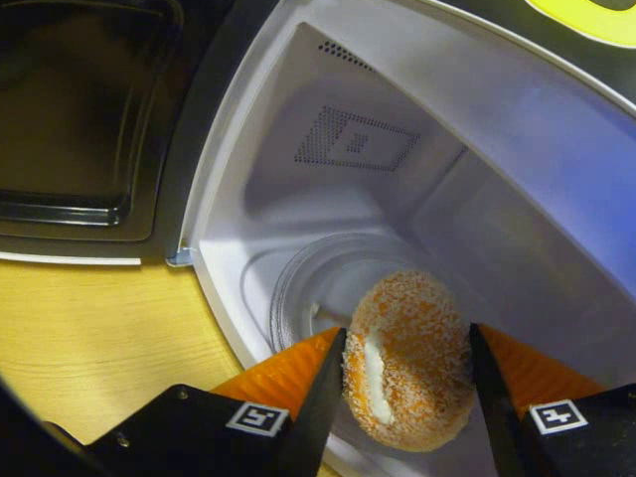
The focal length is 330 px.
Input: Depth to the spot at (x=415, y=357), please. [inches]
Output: About 4.4 inches from the camera.
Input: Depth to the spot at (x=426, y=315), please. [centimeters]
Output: Roughly 11.9 centimeters.
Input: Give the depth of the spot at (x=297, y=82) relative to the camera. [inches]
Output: Roughly 6.0 inches from the viewpoint.
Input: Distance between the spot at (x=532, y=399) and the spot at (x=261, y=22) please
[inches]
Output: Close to 8.0 inches.
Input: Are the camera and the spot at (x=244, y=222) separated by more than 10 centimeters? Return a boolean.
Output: True
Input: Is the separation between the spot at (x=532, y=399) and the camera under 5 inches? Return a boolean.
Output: True
